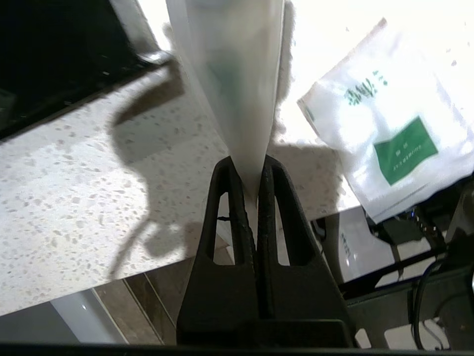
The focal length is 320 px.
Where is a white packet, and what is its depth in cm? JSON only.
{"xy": [382, 115], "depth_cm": 16.0}
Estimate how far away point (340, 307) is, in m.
0.074
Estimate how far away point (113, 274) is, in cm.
22.8
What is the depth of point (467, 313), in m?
0.290
